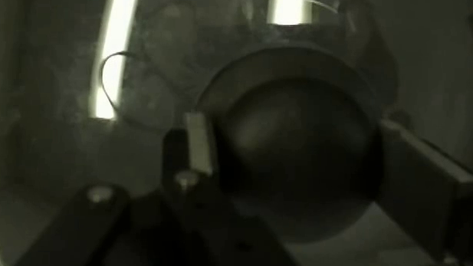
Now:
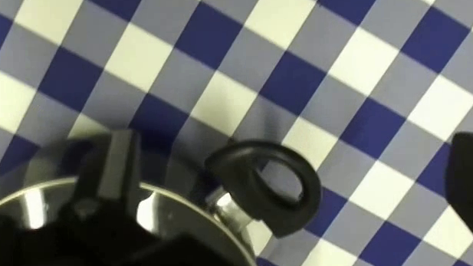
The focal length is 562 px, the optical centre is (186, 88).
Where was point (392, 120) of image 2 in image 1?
out of view
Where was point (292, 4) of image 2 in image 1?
out of view
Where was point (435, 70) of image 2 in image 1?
out of view
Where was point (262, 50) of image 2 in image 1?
out of view
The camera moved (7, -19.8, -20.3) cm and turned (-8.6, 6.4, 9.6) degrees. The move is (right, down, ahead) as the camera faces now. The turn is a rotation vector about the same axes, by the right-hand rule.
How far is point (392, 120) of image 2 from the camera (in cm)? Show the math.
Same point in image 1: out of view, so can't triangulate
Estimated depth ≈ 47.2 cm
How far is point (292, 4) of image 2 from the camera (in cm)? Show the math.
Same point in image 1: out of view, so can't triangulate
Estimated depth ≈ 44.4 cm
